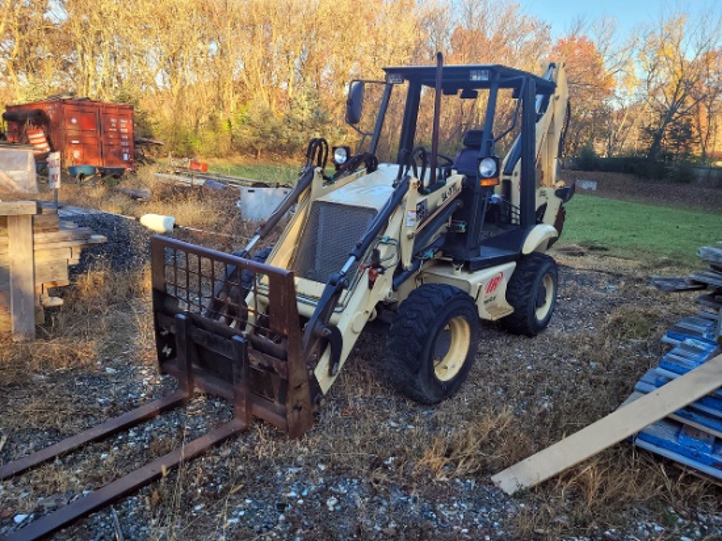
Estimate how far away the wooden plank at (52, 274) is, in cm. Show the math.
Opposite edges: (35, 272), (69, 272)
Physical size ≈ 32.5 cm
Size in pixels = 69 - 35 = 34 px
Focal length ≈ 570 px
Depth = focal length × physical size / size in pixels = 570 × 32.5 / 34 = 544.9 cm
